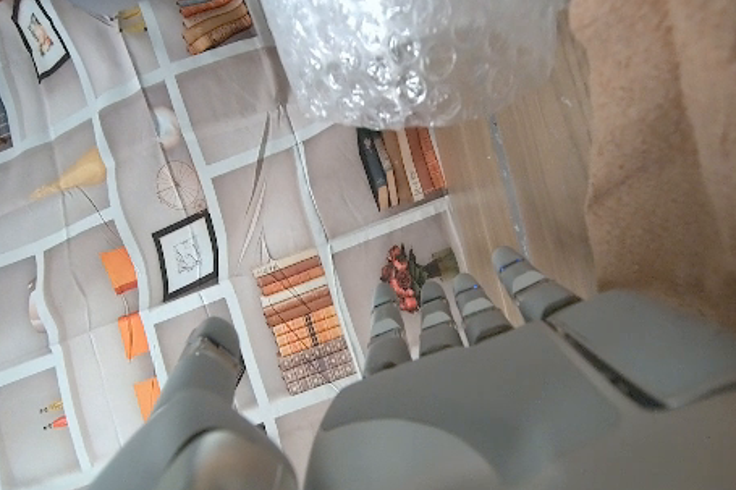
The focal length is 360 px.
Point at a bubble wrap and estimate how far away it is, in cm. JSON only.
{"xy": [416, 36], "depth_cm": 10.9}
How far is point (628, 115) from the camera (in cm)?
9.2
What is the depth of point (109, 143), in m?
0.568
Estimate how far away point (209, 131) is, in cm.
56.1
